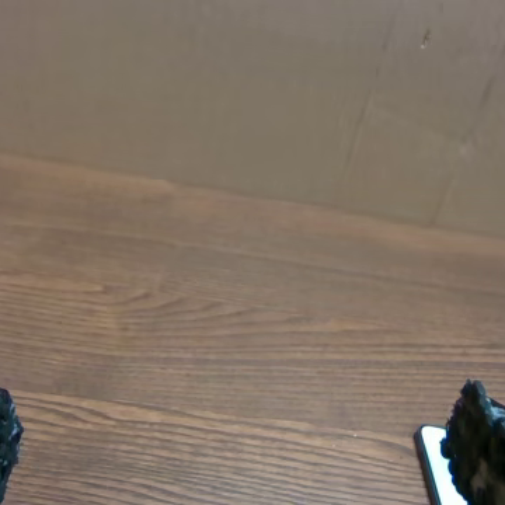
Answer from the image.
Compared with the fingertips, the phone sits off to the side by 120mm right.
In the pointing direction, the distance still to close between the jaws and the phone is 130mm.
